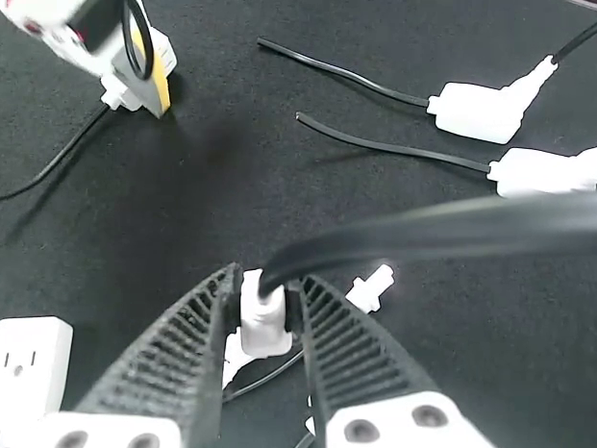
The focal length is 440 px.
Between the small white plug at (262, 318) and pixel (83, 145), how far is it?
Answer:
Close to 21.3 cm.
Work out whether the small white plug at (262, 318) or pixel (561, 172) is the more distant one.
Answer:
Looks like pixel (561, 172).
Could you estimate how far pixel (284, 326) is from the camera?
Answer:
Somewhere near 12.6 cm.
How far would I have to move to get from pixel (543, 142) to pixel (561, 172) in a straight line?
Answer:
~4.4 cm
How far is pixel (284, 326) from pixel (18, 353)?
Answer:
Somewhere around 14.9 cm.
i need the depth for pixel (543, 142)
Answer:
Close to 28.9 cm.
